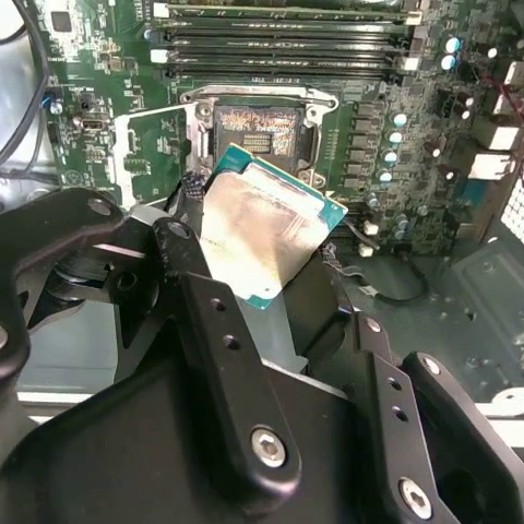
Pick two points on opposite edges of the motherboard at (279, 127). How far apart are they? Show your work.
Actual size ≈ 30.0 cm
Endpoints: (48, 127), (519, 127)
Apparent size = 519 - 48 = 471 px
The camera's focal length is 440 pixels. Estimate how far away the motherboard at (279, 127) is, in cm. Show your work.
Distance = focal length * actual size / apparent size = 440 * 30.0 / 471 = 28.0 cm
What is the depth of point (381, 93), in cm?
27.7
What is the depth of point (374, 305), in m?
0.309
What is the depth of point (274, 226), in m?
0.141
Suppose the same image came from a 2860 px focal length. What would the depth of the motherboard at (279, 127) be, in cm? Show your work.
Distance = focal length * actual size / apparent size = 2860 * 30.0 / 471 = 182.2 cm
